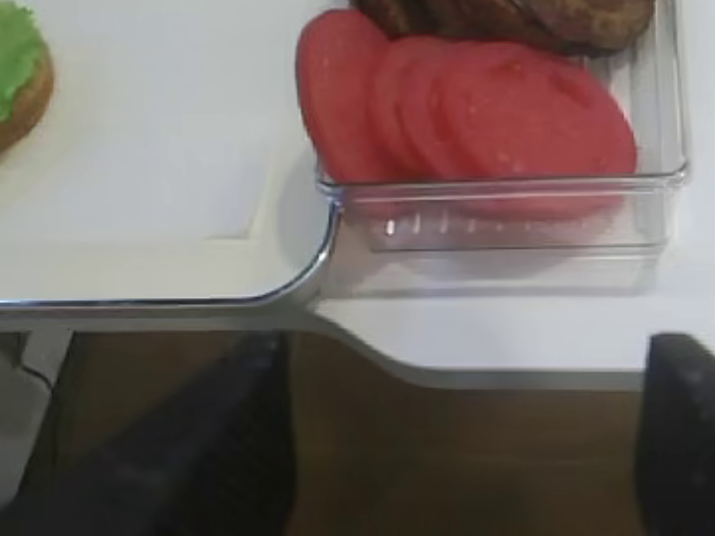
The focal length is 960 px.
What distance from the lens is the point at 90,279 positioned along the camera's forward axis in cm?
40.7

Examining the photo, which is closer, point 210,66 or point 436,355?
point 436,355

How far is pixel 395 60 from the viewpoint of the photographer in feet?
1.231

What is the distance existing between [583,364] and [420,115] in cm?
10.9

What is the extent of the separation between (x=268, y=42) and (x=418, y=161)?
14.9 cm

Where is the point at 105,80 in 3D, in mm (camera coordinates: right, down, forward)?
(-119, -90, 475)

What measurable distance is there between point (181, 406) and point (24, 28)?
1.369 feet

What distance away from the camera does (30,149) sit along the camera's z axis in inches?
18.11

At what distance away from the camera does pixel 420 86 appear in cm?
36.4

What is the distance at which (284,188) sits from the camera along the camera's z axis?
0.412 metres

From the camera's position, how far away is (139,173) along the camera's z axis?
1.435 feet

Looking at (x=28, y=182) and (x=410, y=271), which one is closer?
(x=410, y=271)

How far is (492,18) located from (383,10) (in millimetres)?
45

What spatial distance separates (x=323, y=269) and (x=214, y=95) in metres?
0.127

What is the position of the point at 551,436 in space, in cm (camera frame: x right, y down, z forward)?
(23.3, 20.3, 116.0)

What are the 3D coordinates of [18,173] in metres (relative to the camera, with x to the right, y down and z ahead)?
(-0.150, -0.043, 0.454)

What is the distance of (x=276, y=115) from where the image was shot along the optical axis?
43.8 centimetres

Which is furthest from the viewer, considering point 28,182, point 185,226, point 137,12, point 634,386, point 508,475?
point 508,475

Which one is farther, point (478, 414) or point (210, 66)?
point (478, 414)

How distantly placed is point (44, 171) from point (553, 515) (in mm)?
823

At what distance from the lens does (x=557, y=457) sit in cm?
114.5

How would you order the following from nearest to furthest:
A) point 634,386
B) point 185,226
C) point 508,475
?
point 634,386 < point 185,226 < point 508,475

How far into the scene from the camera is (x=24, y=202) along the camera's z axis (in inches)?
17.44
